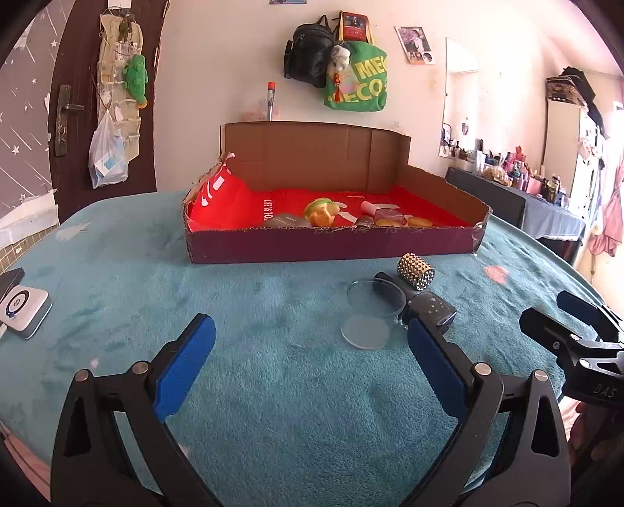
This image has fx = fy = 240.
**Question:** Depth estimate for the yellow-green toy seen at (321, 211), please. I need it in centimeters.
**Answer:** 27.7cm.

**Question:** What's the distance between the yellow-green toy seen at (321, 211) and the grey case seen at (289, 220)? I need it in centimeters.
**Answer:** Close to 3.9cm.

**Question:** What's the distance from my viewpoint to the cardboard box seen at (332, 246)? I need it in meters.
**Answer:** The depth is 0.231m.

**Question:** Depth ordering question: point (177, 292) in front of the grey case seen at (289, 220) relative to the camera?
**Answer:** yes

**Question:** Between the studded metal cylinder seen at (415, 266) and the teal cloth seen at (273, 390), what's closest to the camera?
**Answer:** The teal cloth is closer.

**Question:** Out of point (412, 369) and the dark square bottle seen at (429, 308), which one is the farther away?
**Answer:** The dark square bottle seen at (429, 308) is further.

